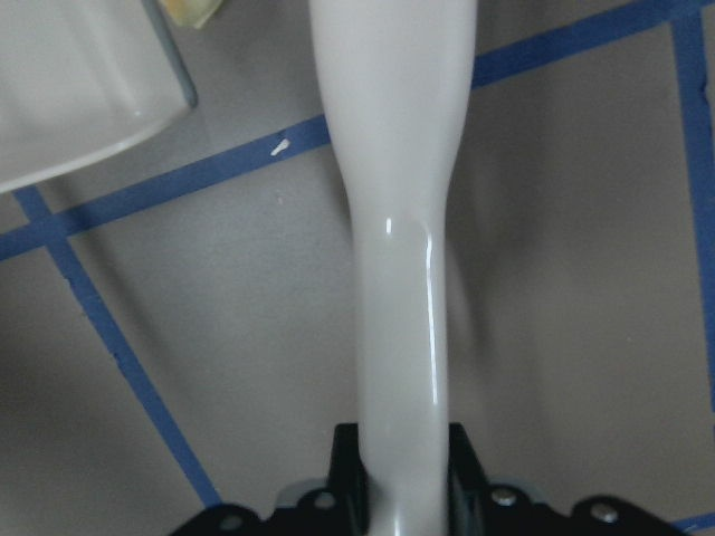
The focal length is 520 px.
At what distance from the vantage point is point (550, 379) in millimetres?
220

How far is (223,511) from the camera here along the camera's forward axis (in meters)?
0.106

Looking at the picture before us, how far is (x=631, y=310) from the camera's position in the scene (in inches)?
8.16

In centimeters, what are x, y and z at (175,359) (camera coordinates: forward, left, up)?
(22.0, 7.7, -3.8)

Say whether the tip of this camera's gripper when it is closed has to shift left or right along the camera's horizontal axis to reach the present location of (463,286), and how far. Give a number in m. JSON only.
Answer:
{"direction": "right", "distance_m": 0.029}

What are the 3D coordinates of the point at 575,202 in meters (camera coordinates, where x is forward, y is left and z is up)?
(0.190, -0.080, 0.025)

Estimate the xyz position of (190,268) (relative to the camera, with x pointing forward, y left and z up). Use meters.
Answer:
(0.203, 0.066, 0.001)

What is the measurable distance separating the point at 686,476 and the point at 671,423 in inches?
1.31

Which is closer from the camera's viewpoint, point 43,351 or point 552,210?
point 552,210

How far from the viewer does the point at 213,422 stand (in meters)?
0.232

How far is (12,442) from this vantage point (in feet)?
0.782

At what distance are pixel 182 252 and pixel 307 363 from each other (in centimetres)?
6.8

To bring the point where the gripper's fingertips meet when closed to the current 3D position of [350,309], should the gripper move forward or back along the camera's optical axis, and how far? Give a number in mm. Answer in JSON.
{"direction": "forward", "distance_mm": 49}

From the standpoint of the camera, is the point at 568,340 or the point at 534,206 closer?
the point at 534,206

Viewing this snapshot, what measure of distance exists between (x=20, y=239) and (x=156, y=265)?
53 millimetres

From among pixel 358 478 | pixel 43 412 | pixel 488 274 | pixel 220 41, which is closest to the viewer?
pixel 358 478

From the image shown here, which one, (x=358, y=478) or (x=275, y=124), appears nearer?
(x=358, y=478)

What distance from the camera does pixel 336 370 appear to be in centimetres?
22.0

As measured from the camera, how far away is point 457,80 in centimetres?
11.9

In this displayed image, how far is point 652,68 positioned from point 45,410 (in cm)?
27.8

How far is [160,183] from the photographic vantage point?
0.190m

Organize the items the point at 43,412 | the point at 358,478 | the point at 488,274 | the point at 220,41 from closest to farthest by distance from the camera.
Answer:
the point at 358,478, the point at 220,41, the point at 488,274, the point at 43,412

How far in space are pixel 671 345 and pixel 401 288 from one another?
151mm

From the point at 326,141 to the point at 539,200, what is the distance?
0.263 ft

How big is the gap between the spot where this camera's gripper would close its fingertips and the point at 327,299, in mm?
70

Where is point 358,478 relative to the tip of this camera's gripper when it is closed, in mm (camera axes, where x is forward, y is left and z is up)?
(-31, 12, 6)

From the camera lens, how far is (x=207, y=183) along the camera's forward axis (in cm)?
19.0
